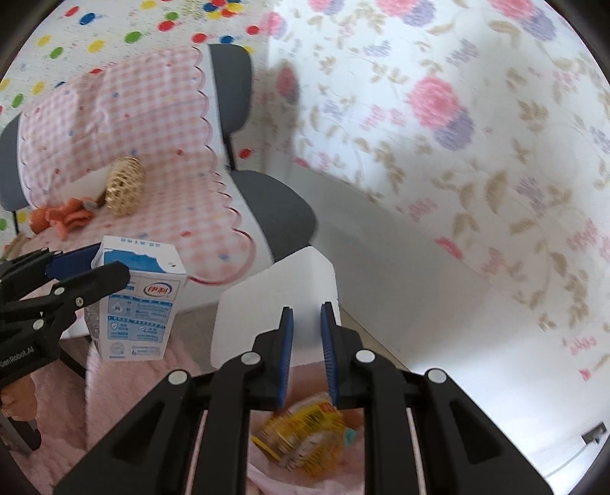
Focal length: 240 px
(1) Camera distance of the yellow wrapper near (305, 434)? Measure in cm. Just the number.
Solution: 35.5
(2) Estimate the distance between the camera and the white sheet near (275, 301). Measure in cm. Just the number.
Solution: 14.4
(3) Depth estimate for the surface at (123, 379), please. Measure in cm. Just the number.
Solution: 17.7
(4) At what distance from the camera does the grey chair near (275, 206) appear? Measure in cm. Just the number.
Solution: 36.0
